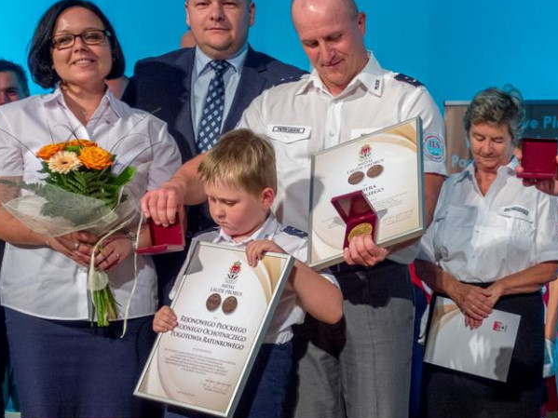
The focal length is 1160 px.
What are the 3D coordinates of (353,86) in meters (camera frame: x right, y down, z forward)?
(0.20, -0.33, 3.07)

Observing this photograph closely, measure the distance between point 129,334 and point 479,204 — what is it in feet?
5.03

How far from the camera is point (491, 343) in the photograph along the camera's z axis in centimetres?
393

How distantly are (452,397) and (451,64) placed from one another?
3.34 m

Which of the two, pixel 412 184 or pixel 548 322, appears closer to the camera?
pixel 412 184

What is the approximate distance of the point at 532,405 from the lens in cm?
403

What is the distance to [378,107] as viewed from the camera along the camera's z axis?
3.05m

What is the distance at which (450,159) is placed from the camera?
233 inches

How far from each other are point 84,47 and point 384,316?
108 centimetres

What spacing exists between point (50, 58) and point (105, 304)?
0.71 meters

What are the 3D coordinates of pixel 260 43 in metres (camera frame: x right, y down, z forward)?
(-0.12, -1.06, 7.49)

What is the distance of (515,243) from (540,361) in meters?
0.43

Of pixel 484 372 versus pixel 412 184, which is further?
pixel 484 372

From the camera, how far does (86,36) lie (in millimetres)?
3170

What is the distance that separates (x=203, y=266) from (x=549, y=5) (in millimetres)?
4395

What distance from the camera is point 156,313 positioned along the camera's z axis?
9.91 ft

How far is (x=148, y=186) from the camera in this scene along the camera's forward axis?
3.19 metres

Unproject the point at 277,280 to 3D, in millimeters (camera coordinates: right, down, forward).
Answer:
(-4, 167, 2707)

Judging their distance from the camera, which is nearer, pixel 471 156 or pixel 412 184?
pixel 412 184

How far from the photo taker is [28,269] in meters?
3.04

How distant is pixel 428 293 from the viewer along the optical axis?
5.95 metres

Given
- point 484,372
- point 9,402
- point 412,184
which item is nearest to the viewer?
point 412,184

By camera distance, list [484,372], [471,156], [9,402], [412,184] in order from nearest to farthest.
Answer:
[412,184] < [484,372] < [471,156] < [9,402]
